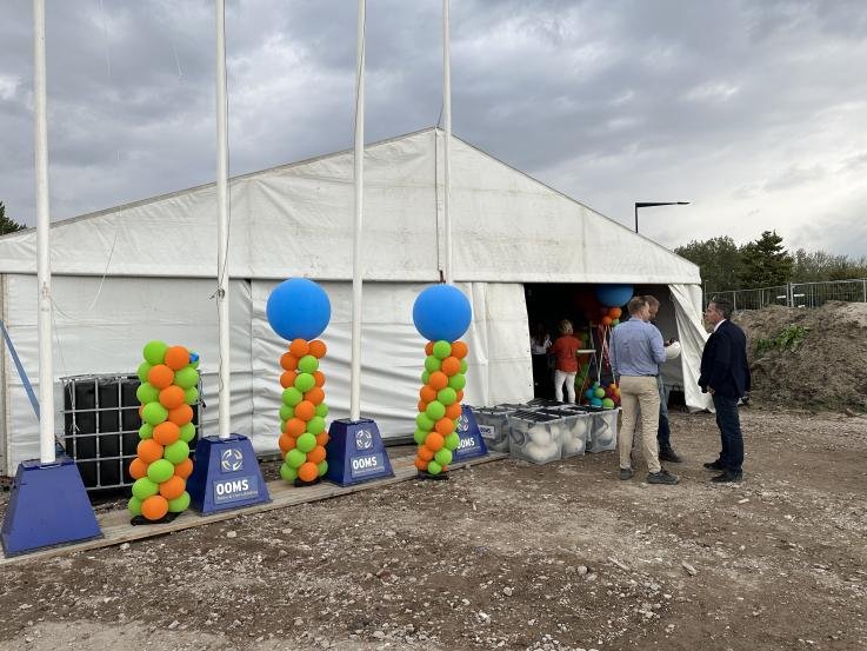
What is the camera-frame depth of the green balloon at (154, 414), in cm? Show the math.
Edges: (140, 414), (168, 414)
Physical size across the line of sight: about 20.0 cm
Size in the image = 168 - 140 = 28 px
Focal length: about 620 px
Distance from the camera = focal length * physical size / size in the image = 620 * 20.0 / 28 = 442.9 cm
